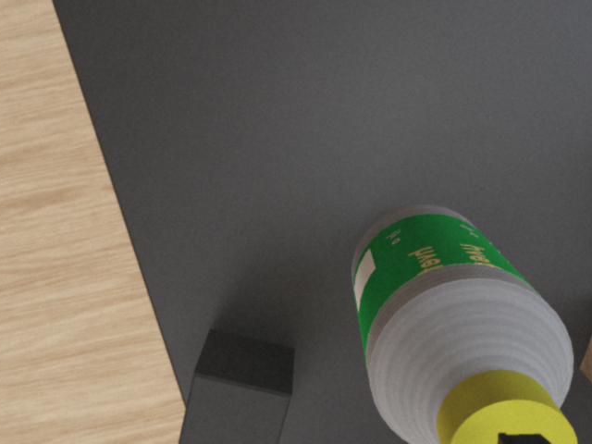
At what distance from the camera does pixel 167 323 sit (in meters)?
0.26

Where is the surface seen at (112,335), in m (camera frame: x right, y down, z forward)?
(-0.404, 0.249, 1.273)

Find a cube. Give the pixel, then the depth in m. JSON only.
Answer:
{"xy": [239, 391], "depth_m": 0.223}

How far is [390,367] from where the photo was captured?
0.16 metres

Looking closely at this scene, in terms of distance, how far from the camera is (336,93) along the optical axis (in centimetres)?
22.9

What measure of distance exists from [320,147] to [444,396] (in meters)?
0.12

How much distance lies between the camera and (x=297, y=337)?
259 mm

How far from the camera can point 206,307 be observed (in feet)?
0.84

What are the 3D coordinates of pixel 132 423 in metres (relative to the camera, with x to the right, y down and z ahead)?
(-0.376, 0.464, 1.334)

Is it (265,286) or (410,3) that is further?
(265,286)

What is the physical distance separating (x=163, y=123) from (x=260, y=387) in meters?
0.11

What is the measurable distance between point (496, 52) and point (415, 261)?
9.6 centimetres

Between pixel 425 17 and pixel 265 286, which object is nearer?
pixel 425 17

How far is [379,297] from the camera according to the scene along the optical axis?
0.598ft

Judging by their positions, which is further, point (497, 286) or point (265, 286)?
point (265, 286)

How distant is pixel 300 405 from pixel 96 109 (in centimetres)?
15.8

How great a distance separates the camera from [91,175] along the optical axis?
117.4cm

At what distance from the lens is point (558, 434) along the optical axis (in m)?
0.13

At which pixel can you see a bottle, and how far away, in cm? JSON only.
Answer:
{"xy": [456, 334], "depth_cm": 15.1}
